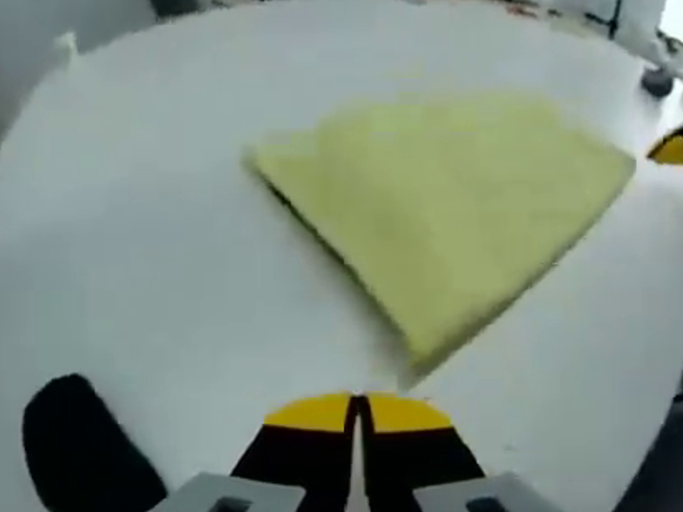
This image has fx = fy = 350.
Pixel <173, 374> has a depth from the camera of 169 mm.
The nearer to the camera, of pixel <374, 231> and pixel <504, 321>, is pixel <504, 321>.
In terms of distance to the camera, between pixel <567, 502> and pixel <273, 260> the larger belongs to pixel <273, 260>.
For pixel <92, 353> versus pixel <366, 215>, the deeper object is pixel <366, 215>.
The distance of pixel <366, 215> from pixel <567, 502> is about 222 mm.
